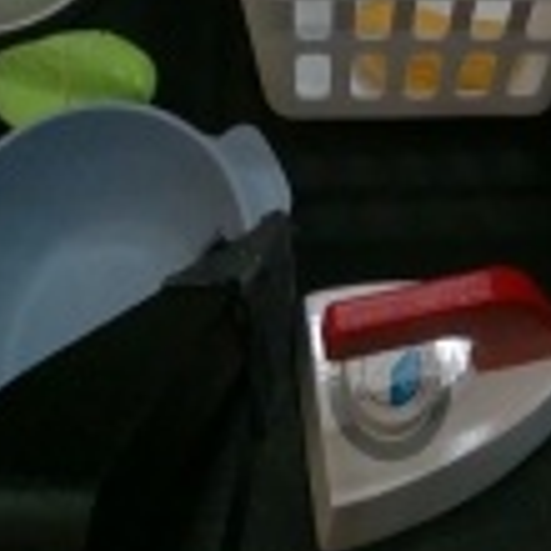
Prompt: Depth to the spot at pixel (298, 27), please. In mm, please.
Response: 328

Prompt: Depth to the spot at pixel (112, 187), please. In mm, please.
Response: 336

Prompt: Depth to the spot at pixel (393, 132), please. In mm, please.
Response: 374

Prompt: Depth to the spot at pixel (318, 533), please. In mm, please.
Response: 301

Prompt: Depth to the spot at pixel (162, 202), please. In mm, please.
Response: 335

